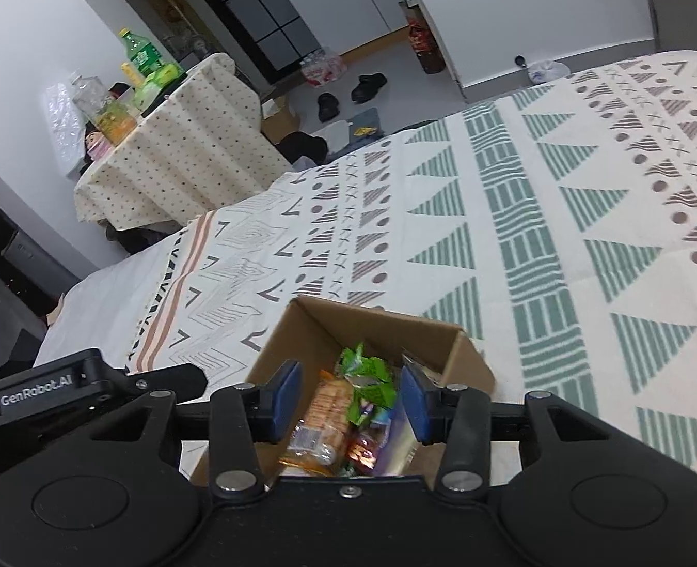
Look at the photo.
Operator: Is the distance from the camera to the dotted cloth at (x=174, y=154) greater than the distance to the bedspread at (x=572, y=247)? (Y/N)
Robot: Y
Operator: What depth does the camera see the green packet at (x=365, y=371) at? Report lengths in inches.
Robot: 11
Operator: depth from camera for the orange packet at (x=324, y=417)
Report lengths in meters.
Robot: 0.28
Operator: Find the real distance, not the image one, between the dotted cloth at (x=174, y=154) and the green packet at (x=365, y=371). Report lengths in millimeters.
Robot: 755
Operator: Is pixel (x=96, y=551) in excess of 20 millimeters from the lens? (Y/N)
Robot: Y
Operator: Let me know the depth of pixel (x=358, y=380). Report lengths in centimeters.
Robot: 27
